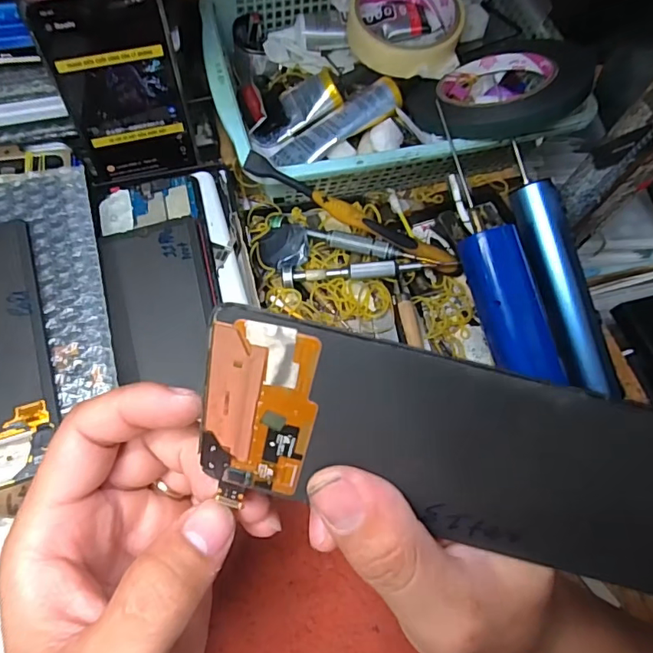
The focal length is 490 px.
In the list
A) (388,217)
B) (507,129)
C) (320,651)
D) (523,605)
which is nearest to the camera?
(523,605)

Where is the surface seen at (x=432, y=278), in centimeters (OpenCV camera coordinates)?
(7.6, -3.5, 35.6)

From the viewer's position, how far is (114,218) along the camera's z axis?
0.33 meters

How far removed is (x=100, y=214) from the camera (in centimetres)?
33.2

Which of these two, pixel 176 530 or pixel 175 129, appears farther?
pixel 175 129

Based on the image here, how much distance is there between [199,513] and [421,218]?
29.2cm

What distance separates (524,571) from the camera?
16.5 centimetres

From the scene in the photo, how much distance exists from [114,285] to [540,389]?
27.2cm

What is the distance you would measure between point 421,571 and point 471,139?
28.2 cm

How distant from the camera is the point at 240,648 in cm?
27.4

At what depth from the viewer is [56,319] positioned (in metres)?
0.28

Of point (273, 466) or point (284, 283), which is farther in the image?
point (284, 283)

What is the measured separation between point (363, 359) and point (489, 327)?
0.22 metres

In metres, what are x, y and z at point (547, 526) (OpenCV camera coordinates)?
(0.066, 0.060, 0.154)

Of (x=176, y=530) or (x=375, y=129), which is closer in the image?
(x=176, y=530)

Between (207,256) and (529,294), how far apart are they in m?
0.21

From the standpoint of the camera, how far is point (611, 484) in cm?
14.5

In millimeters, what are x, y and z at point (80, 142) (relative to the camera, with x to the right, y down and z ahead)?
(-174, -130, 334)

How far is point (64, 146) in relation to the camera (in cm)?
34.1

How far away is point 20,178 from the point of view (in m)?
0.31

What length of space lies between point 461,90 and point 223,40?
191 millimetres

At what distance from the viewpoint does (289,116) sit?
0.38 meters

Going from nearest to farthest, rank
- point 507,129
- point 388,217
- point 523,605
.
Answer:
1. point 523,605
2. point 507,129
3. point 388,217
